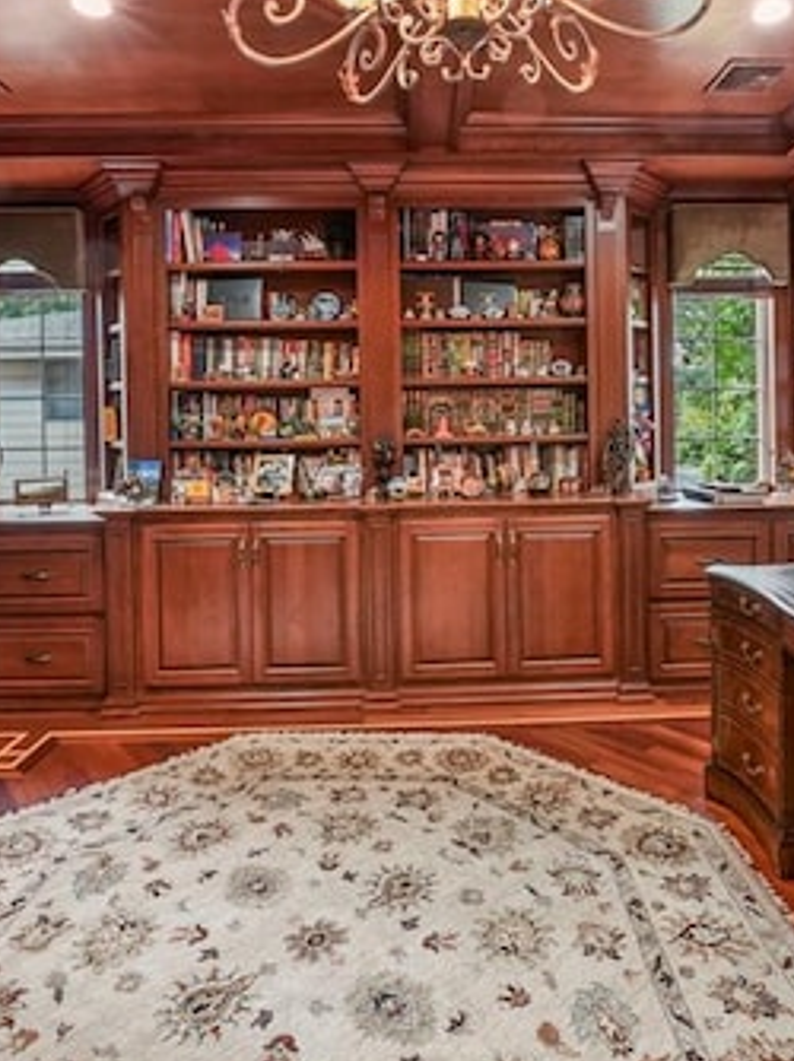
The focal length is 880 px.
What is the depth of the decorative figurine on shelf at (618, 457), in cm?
417.6
